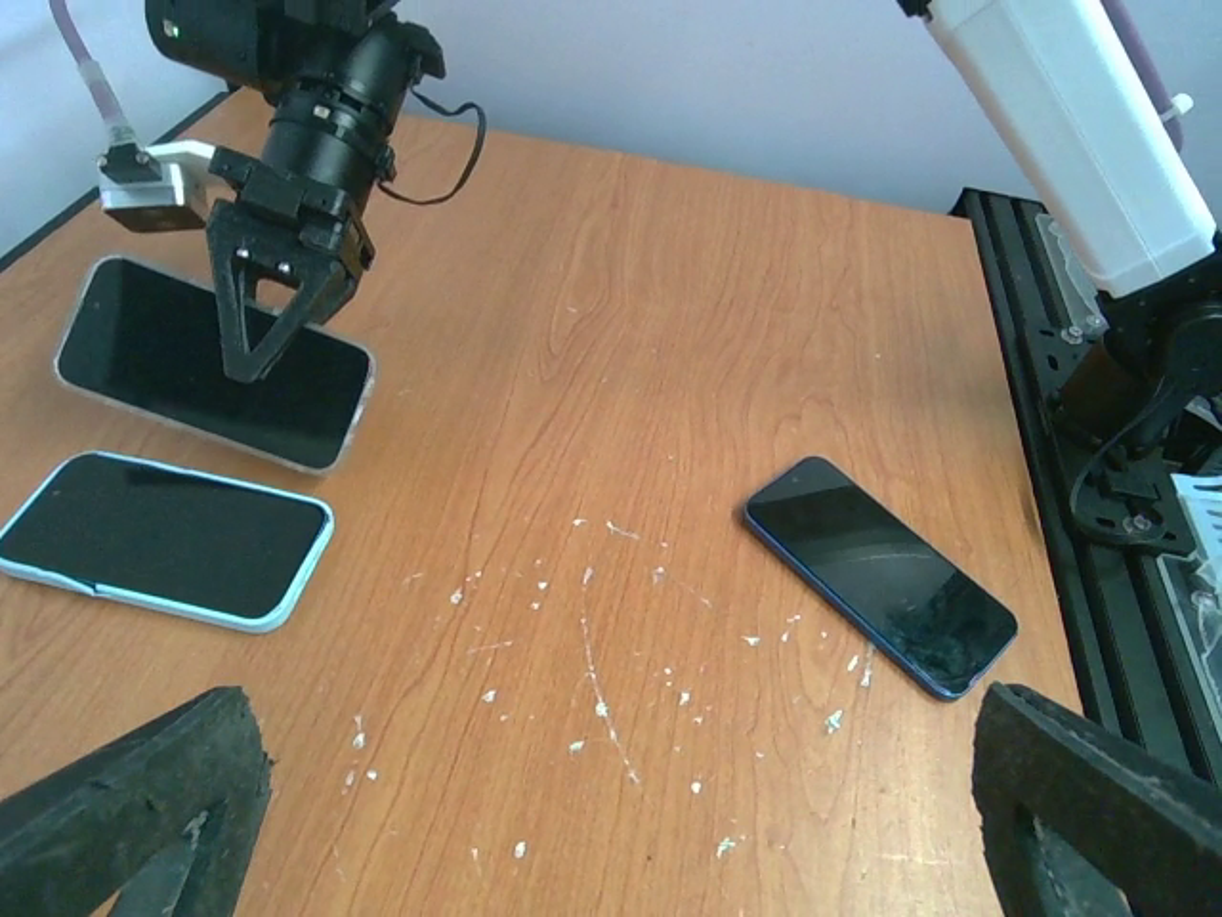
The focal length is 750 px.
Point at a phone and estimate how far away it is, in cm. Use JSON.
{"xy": [919, 610], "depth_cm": 39.1}
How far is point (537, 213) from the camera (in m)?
0.62
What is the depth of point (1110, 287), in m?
0.39
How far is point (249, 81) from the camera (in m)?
0.39
